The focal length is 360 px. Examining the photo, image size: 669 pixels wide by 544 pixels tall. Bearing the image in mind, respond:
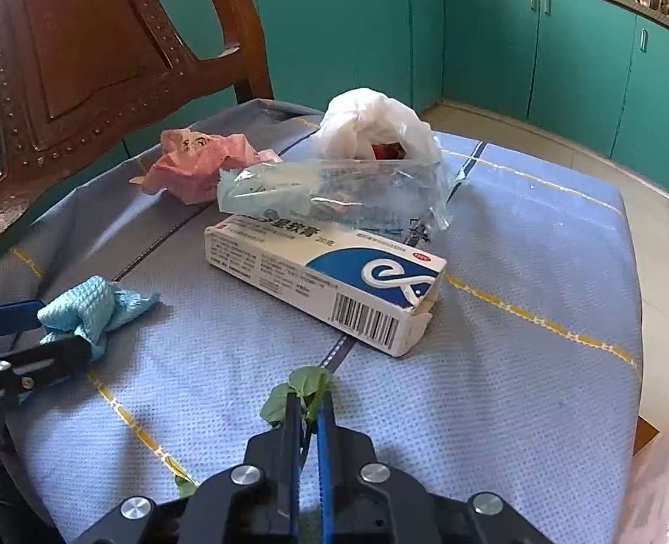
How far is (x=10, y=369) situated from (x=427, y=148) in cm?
27.7

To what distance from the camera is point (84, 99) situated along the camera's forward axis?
0.219 m

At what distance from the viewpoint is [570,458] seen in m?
0.112

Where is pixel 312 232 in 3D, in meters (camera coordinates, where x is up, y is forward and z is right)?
(0.022, 0.194, -0.012)

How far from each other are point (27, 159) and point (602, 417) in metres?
0.389

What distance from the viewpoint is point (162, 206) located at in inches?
11.25

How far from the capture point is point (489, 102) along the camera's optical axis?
1.454 m

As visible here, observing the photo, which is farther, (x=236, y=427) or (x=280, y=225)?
(x=280, y=225)

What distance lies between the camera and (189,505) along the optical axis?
60 mm

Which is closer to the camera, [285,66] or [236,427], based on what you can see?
[236,427]

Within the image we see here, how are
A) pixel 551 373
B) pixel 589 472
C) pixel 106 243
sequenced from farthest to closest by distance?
pixel 106 243, pixel 551 373, pixel 589 472

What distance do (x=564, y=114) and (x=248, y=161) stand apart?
1.612 meters

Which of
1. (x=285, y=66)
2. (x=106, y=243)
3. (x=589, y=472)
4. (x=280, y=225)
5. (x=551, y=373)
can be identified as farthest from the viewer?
(x=285, y=66)

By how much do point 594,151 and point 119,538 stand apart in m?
1.821

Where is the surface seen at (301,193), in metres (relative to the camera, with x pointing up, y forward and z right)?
(0.042, 0.192, -0.017)

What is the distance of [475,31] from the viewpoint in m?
1.256

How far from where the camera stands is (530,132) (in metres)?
1.408

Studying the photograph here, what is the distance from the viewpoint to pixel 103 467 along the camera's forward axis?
0.123 m

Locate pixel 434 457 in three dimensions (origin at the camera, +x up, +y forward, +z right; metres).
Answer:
(-0.070, 0.123, 0.040)

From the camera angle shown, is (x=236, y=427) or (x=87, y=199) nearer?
(x=236, y=427)

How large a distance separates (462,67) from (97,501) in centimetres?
182.0

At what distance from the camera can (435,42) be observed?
1.307m

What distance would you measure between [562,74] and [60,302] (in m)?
1.731
